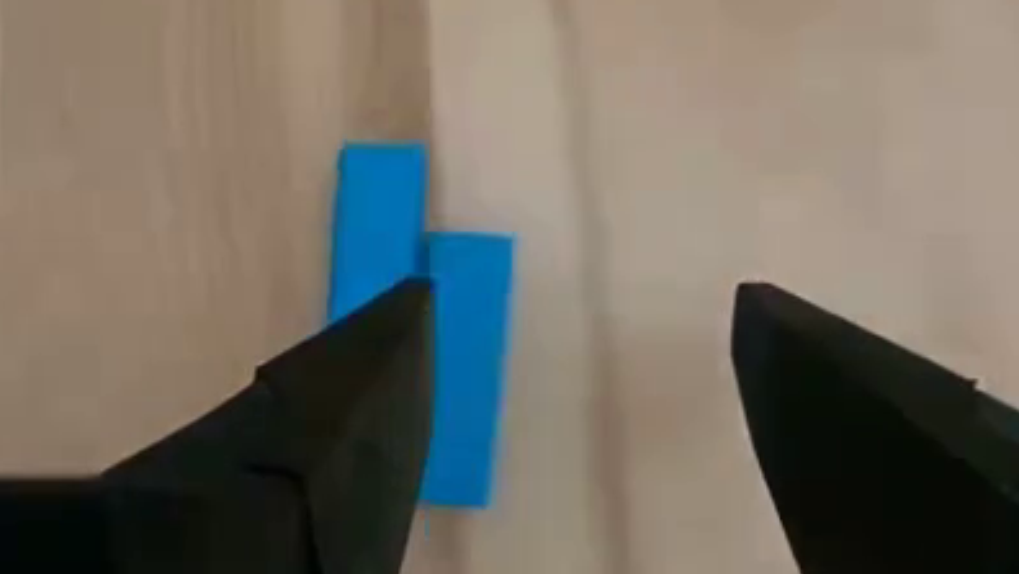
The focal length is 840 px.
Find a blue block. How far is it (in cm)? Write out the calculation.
Pixel: (469, 258)
Edge pixels: (465, 506), (471, 236)
Apparent span = √((471 − 465)² + (506 − 236)²) = 270 px
True span ≈ 7.5 cm
Distance from the camera = focal length × true span / apparent span = 840 × 7.5 / 270 = 23.3 cm
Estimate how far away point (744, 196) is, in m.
0.260
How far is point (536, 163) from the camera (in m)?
0.262
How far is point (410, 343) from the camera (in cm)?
8.4
